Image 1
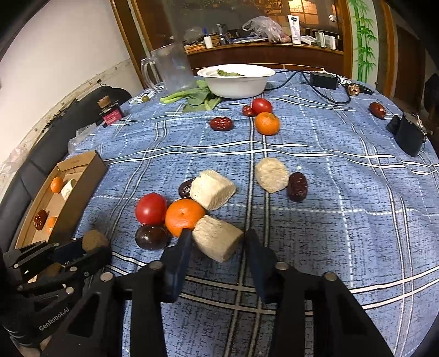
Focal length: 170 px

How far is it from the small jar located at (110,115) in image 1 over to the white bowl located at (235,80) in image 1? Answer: ~33.4 centimeters
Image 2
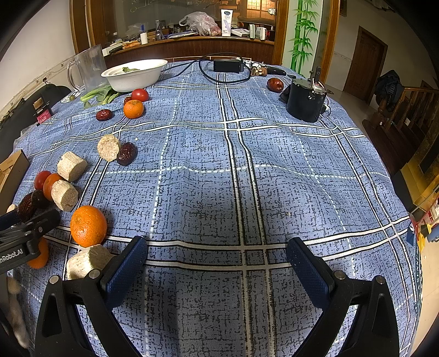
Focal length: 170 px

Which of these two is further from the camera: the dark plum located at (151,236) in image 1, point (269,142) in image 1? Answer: Point (269,142) in image 1
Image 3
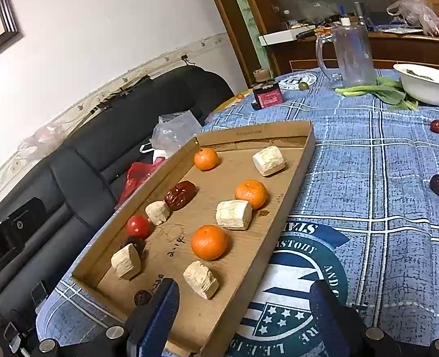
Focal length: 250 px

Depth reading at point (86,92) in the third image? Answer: ~116.1 centimeters
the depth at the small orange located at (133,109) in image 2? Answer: ~20.2 centimeters
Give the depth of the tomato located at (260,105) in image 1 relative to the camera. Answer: ~21.8 centimeters
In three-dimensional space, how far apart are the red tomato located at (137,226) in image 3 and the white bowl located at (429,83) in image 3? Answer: ~49.0 centimeters
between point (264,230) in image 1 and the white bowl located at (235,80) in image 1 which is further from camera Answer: The white bowl located at (235,80) in image 1
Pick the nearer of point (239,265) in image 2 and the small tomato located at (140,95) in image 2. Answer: Point (239,265) in image 2
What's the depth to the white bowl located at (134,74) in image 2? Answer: ~23.7 centimeters
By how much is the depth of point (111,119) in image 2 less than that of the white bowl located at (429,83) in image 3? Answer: 5.8 centimeters
